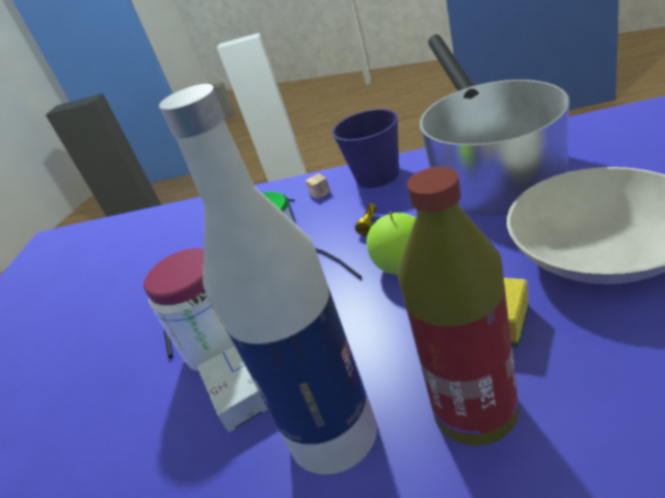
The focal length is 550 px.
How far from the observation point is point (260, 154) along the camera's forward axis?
2.131 metres

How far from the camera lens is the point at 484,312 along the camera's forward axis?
1.132 feet

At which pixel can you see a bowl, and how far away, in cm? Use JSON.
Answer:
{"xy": [593, 224], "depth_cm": 58.1}

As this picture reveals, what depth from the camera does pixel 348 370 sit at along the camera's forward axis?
15.71 inches

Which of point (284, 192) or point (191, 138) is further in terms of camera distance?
point (284, 192)

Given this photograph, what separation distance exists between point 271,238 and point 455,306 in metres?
0.119

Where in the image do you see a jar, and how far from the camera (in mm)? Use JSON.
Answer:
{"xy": [186, 307], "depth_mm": 510}

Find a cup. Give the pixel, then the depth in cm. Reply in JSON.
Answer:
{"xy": [373, 150], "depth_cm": 72.8}

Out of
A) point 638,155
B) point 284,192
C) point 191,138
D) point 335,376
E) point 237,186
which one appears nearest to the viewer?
point 191,138

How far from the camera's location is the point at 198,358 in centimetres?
54.6

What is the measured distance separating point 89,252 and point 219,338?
411mm

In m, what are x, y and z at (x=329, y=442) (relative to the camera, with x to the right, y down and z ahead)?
(-0.002, 0.144, 0.412)

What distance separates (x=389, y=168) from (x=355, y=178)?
5.2 cm

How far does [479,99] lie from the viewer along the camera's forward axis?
730 millimetres

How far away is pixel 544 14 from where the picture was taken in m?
2.422

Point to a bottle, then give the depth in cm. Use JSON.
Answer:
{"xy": [272, 297], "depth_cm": 33.1}

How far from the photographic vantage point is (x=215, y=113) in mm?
295

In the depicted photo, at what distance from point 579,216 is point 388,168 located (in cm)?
26.0

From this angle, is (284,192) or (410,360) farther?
(284,192)

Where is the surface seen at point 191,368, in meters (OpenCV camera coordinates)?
(-0.144, 0.123, 0.565)

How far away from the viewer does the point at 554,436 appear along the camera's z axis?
0.410 metres
